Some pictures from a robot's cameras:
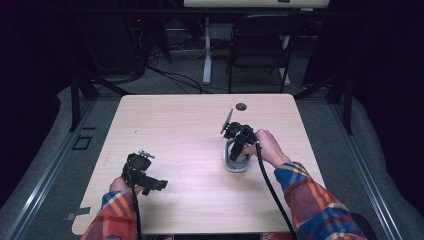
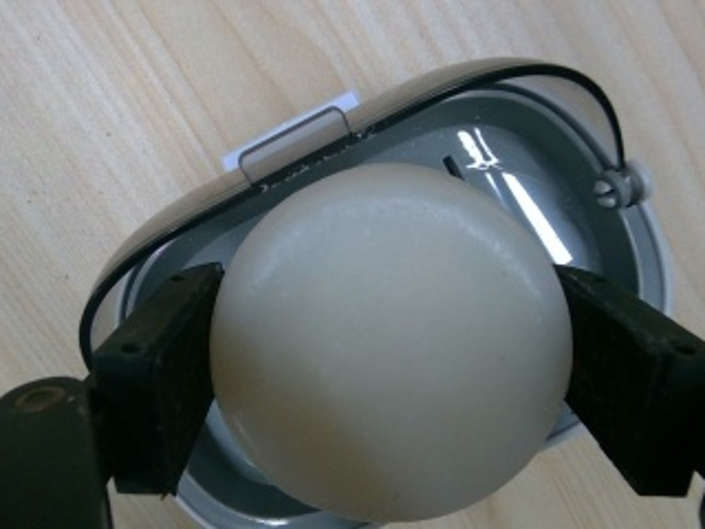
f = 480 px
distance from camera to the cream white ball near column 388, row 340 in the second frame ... 0.077 metres
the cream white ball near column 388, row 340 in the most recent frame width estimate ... 0.061 metres
